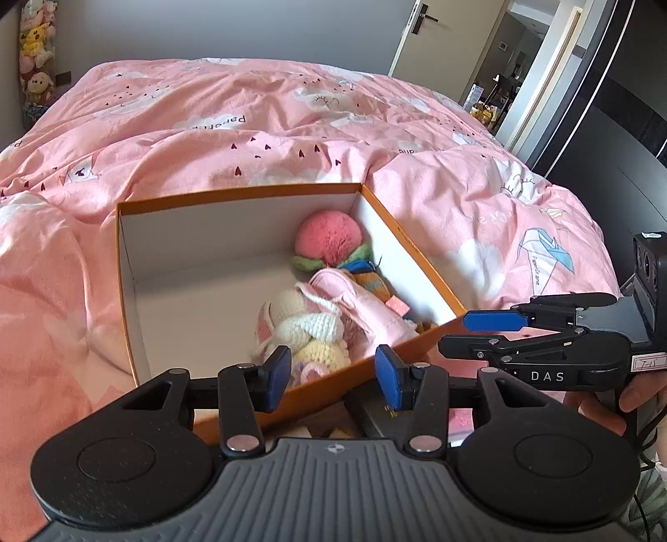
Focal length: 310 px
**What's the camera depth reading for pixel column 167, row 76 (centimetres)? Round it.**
I'd say 76 centimetres.

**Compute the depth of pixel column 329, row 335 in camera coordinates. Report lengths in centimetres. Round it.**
Roughly 27 centimetres.

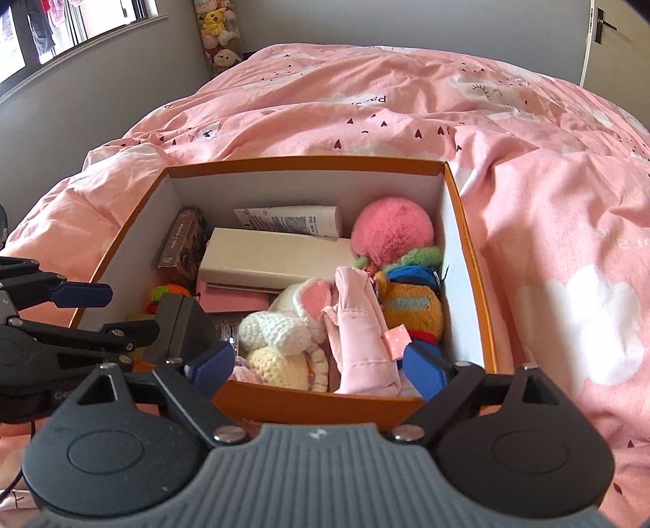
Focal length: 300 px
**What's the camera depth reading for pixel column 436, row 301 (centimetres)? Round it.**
I'd say 24 centimetres.

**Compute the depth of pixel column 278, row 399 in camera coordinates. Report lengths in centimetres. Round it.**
Roughly 15 centimetres.

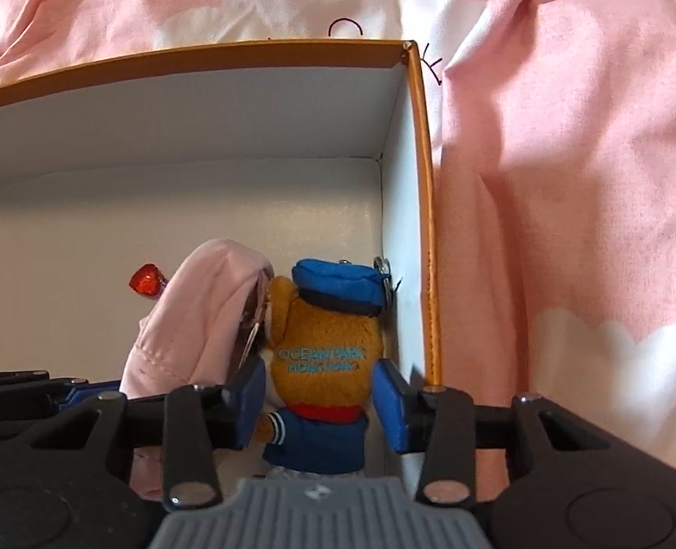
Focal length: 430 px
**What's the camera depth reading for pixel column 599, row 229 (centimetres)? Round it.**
I'd say 19 centimetres.

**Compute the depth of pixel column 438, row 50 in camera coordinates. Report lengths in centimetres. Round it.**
Roughly 24 centimetres.

